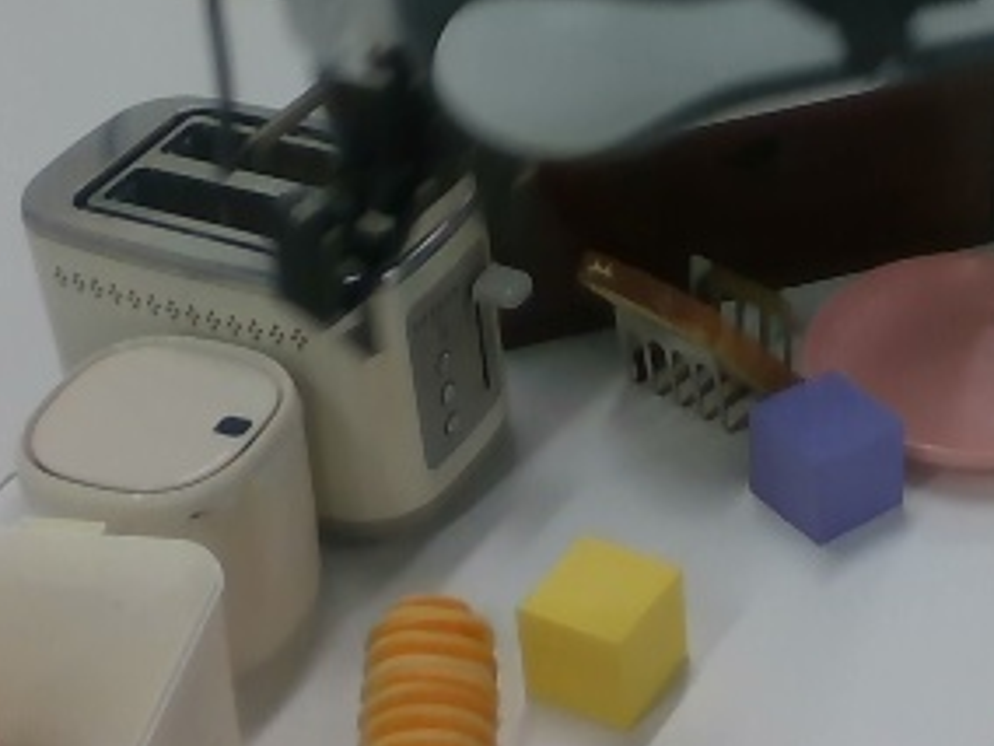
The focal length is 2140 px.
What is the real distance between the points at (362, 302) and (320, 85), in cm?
10.4
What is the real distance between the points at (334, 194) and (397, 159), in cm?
3.5
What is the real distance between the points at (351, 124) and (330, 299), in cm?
8.1
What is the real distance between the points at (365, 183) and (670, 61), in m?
0.24
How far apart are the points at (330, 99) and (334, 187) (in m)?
0.04
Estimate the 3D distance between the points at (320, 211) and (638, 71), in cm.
24.2
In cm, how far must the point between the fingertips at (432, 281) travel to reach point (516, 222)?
4.6
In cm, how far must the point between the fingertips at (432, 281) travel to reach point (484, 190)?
4.7
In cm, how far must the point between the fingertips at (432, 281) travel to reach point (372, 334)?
5.0
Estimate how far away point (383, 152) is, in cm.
82.3
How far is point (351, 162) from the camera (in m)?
0.84
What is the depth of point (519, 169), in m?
0.93
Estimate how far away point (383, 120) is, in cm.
80.8
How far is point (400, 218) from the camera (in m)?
0.86
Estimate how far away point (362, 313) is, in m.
0.89
